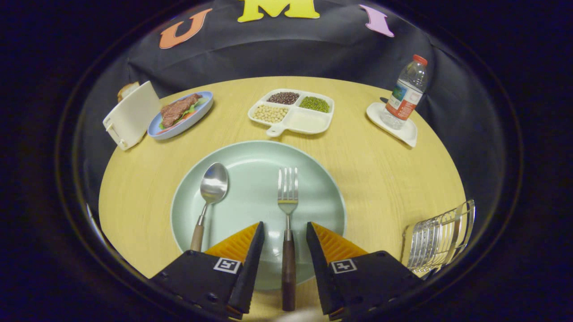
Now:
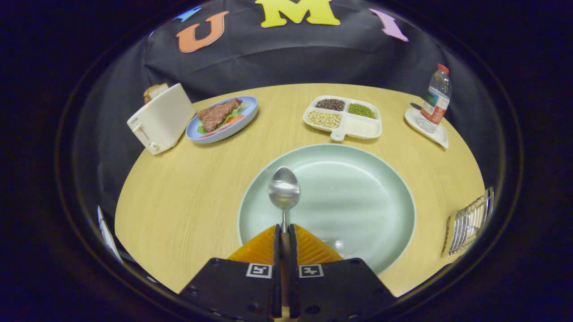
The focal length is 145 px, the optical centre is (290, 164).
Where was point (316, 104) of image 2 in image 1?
[268, 98]
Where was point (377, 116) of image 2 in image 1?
[330, 110]
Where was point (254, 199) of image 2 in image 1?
[187, 193]
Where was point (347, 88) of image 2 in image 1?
[312, 81]
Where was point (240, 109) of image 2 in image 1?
[197, 104]
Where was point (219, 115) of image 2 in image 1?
[177, 111]
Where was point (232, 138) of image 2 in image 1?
[185, 134]
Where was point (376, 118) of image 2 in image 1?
[328, 112]
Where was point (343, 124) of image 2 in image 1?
[287, 118]
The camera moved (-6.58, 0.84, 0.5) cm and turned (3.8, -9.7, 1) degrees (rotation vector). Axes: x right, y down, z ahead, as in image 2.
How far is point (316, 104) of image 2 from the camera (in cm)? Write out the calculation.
In image 1: (268, 98)
Lens distortion: too large to triangulate
Depth ~ 33.1 cm
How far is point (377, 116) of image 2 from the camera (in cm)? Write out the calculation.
In image 1: (330, 110)
Lens distortion: too large to triangulate
Depth ~ 26.8 cm
